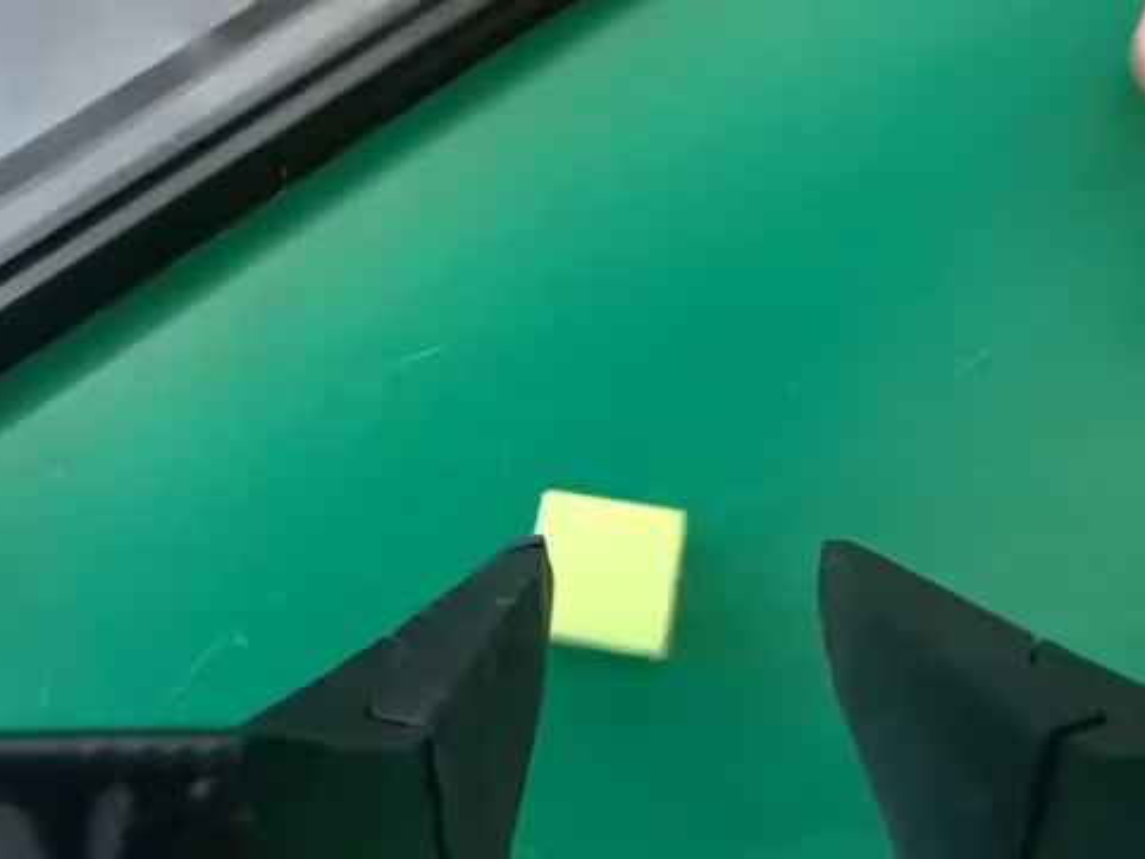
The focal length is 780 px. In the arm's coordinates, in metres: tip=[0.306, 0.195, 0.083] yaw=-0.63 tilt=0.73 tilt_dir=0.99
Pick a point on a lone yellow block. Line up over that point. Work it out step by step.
Lone yellow block: pixel (611, 573)
Spot straight below the gripper: (679, 624)
Gap right in the image ≈ -0.014 m
Gap up in the image ≈ 0.009 m
Image right, in the arm's axes = (cos(yaw), sin(yaw)) = (cos(-0.63), sin(-0.63)) = (0.808, -0.589)
Image up, in the arm's axes = (-sin(yaw), cos(yaw)) = (0.589, 0.808)
Move = gap right × image right + gap up × image up = -0.014 × (0.808, -0.589) + 0.009 × (0.589, 0.808) = (-0.006, 0.016) m
Goal = tip + move = (0.306, 0.195) + (-0.006, 0.016) = (0.300, 0.211) m
Length of the move = √((-0.006)² + 0.016²) = 0.017 m
Lined up to begin with (within 0.02 m)? 0.017 < 0.02, so yes
